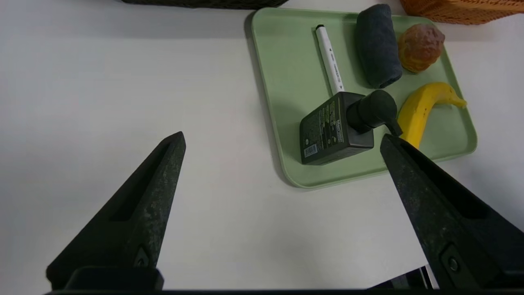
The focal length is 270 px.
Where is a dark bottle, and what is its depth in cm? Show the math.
Location: (337, 126)
Opposite edges: (336, 94), (355, 154)
Size in the image = sqrt((355 - 336)^2 + (154 - 94)^2) = 63 px
True size: about 6.6 cm
Depth = focal length * true size / size in the image = 270 * 6.6 / 63 = 28.3 cm
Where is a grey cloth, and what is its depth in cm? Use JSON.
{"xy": [375, 39], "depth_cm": 39.8}
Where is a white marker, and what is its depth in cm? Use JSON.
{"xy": [324, 43], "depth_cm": 39.8}
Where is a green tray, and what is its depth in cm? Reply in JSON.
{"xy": [290, 60], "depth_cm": 38.8}
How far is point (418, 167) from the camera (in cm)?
9.9
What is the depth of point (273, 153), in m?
0.346
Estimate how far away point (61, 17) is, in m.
0.305
